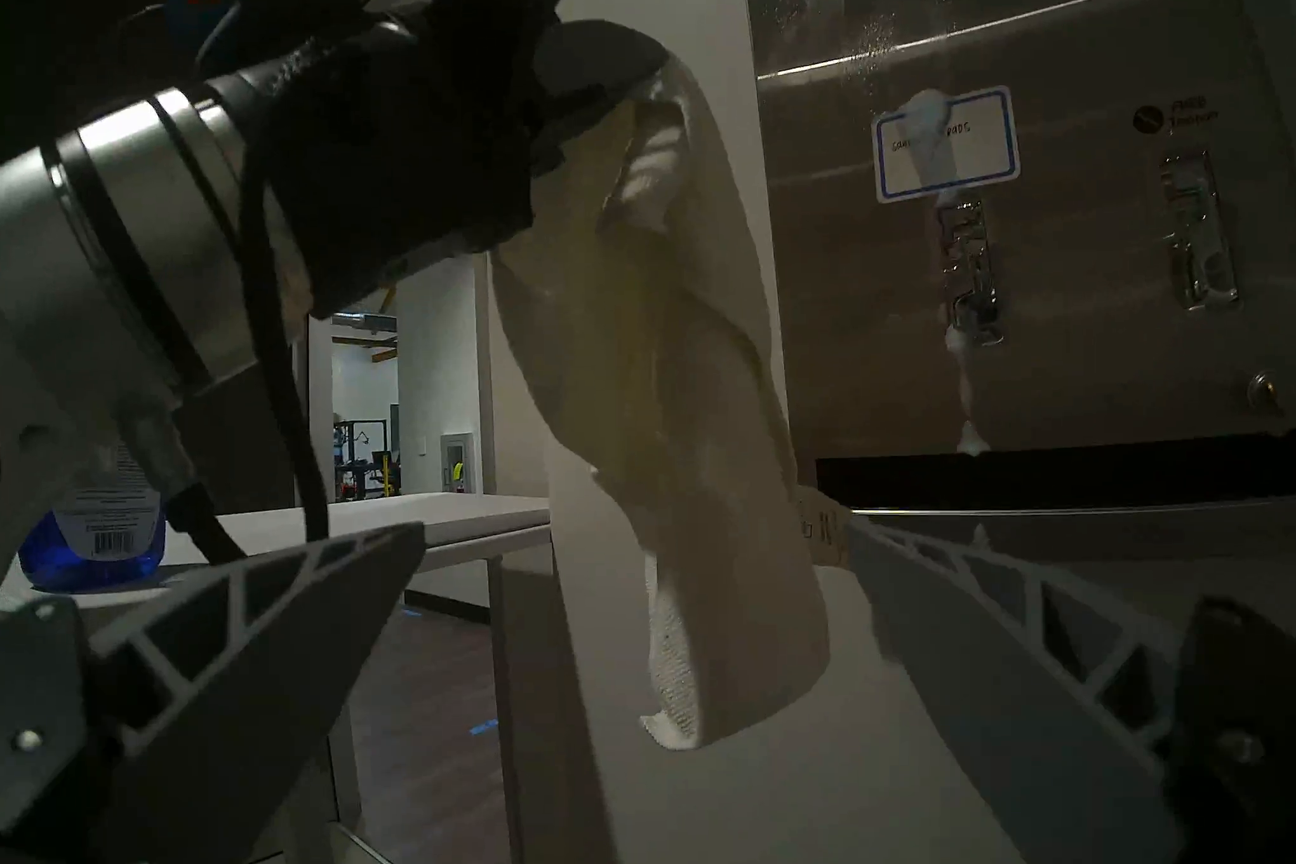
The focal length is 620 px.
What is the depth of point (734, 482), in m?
0.200
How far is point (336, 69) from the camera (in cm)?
14.7
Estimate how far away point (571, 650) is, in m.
0.605
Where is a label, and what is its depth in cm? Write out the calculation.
Location: (947, 146)
Endpoints: (873, 151), (1016, 132)
Apparent size = sqrt((1016 - 873)**2 + (151 - 132)**2) = 144 px
Actual size ~ 8.5 cm
Depth = focal length * actual size / apparent size = 620 * 8.5 / 144 = 36.6 cm
